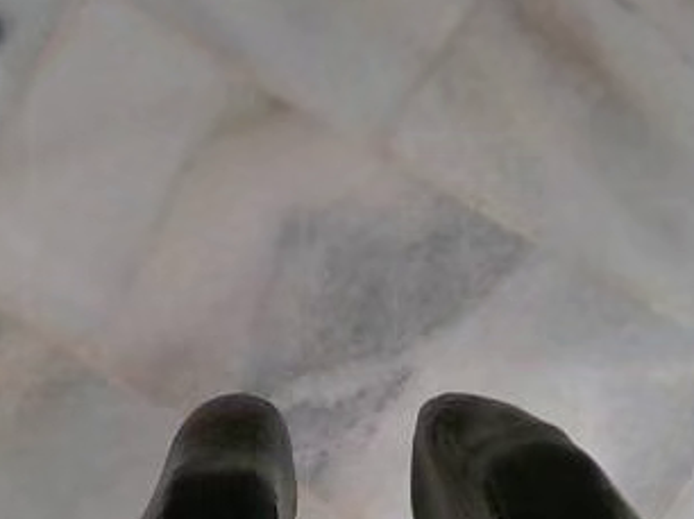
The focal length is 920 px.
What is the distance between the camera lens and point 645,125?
0.743 metres

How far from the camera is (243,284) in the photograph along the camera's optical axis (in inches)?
27.49

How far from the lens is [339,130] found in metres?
0.734

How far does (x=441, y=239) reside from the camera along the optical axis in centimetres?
71.2

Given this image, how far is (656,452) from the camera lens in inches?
26.66

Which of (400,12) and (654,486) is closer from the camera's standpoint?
(654,486)

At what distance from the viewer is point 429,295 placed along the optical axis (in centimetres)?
69.9

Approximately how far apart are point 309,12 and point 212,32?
0.080m

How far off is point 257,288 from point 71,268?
0.480 ft

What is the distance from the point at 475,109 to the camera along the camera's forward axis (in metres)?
0.743

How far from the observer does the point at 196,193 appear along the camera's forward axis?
2.354ft

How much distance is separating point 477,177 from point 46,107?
34.6cm

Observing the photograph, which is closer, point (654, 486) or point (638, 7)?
point (654, 486)

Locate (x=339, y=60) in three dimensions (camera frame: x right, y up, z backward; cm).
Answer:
(-0.8, 15.6, -75.1)

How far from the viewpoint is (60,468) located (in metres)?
0.656

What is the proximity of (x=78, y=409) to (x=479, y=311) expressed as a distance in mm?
311

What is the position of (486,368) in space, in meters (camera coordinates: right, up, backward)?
(0.102, -0.082, -0.686)

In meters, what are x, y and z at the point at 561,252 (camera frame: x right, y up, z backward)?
(0.160, 0.003, -0.713)

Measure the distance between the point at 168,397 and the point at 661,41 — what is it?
0.473 m

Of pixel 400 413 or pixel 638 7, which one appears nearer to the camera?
pixel 400 413

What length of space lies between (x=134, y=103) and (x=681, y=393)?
0.473 meters
